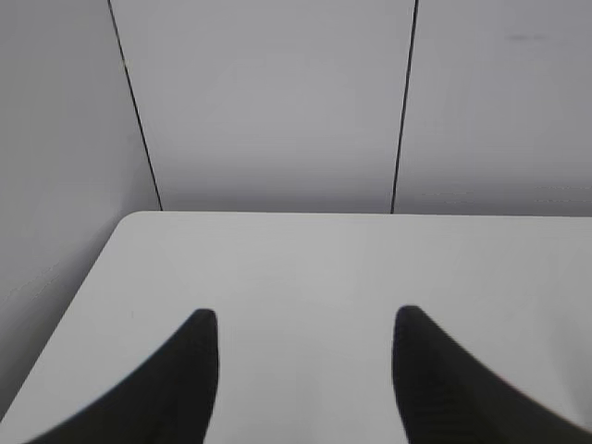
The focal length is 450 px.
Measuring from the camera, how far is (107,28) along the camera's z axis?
22.31 inches

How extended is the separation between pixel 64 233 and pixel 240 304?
218 millimetres

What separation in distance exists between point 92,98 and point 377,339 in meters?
0.431

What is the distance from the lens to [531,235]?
1.839 ft

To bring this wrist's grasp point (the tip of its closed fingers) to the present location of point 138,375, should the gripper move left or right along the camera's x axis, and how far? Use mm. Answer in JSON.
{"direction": "left", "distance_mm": 32}

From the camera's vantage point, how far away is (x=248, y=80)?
0.599 m

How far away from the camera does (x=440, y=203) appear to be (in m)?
0.687

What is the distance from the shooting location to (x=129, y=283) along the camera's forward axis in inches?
20.97

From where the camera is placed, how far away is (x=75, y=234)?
1.775 ft

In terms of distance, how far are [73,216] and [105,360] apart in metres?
0.179

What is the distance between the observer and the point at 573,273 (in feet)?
1.670

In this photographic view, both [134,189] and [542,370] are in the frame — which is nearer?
[542,370]

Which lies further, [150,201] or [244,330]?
[150,201]

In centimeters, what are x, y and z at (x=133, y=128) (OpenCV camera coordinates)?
(-23.0, -11.2, 64.9)

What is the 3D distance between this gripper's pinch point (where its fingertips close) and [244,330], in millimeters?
366

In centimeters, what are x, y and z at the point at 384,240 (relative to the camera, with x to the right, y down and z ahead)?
(11.1, 4.2, 57.1)

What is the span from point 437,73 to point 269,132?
0.771 ft

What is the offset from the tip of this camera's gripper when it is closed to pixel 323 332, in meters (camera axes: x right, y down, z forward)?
(0.025, 0.092, 0.343)

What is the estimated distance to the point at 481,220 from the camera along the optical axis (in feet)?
1.933

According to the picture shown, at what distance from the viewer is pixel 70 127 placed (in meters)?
0.517

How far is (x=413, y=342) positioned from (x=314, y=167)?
1.894 feet

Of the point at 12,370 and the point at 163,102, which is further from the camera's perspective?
the point at 163,102

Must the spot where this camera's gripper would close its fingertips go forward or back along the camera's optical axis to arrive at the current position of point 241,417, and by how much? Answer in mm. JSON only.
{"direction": "forward", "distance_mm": 275}

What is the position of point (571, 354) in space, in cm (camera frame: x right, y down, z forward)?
(25.6, 13.8, 42.8)

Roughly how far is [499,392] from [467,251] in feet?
1.631
